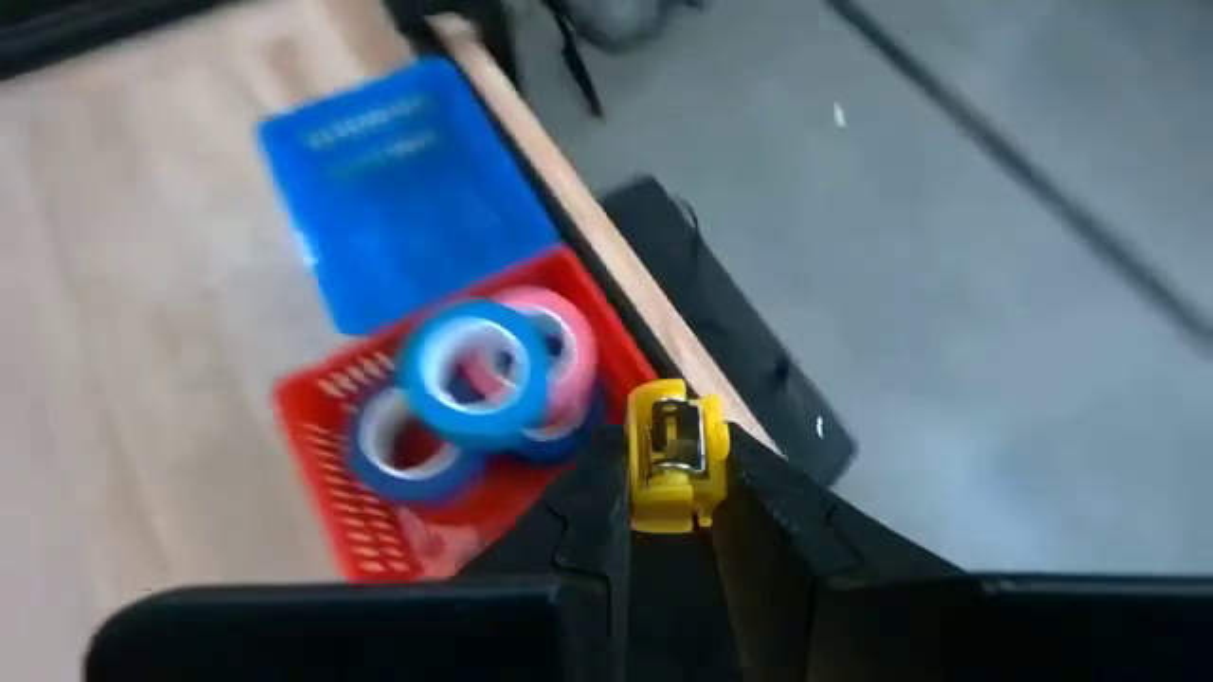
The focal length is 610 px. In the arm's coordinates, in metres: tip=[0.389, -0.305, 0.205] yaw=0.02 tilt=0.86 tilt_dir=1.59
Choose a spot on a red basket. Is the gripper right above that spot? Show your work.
Red basket: at (398, 542)
Spot straight below the gripper: (676, 444)
Offset right in the picture ≈ -0.116 m
Offset up in the picture ≈ 0.017 m (measured in the arm's xy plane; from this camera angle, the point appears below the landing spot)
Picture right, in the arm's axes = (cos(yaw), sin(yaw)) = (cos(0.02), sin(0.02)) = (1.000, 0.020)
Picture up, in the arm's axes = (-sin(yaw), cos(yaw)) = (-0.020, 1.000)
Move = offset right × picture right + offset up × picture up = -0.116 × (1.000, 0.020) + 0.017 × (-0.020, 1.000) = (-0.116, 0.015) m
New position = tip + move = (0.389, -0.305) + (-0.116, 0.015) = (0.273, -0.290) m
Distance to move = √((-0.116)² + 0.015²) = 0.117 m
Lined up (within 0.02 m)? 0.117 ≥ 0.02, so no
